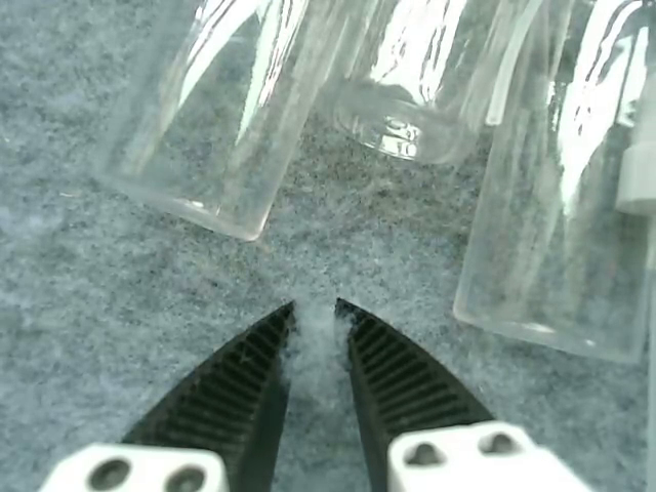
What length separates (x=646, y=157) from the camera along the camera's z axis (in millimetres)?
125

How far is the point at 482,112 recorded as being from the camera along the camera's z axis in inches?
5.39

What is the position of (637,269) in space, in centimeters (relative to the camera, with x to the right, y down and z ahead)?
(8.9, 0.7, 13.4)

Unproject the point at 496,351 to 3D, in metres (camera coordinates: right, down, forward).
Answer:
(0.048, 0.030, 0.132)

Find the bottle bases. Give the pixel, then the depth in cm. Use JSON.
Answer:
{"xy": [204, 114], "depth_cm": 13.7}

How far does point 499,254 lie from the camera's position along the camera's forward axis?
13.4 cm

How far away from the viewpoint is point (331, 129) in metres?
0.137

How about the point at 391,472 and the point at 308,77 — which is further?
the point at 308,77

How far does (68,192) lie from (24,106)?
1.16 inches

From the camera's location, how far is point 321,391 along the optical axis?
0.132 m

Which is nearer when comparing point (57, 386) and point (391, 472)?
point (391, 472)

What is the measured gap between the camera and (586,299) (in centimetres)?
13.4

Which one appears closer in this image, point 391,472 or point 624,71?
point 391,472

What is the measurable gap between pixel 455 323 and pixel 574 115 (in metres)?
0.071

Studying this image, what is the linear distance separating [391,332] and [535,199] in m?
0.061

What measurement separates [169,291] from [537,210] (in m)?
0.109

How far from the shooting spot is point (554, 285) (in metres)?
0.134

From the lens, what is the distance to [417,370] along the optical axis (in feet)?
0.326
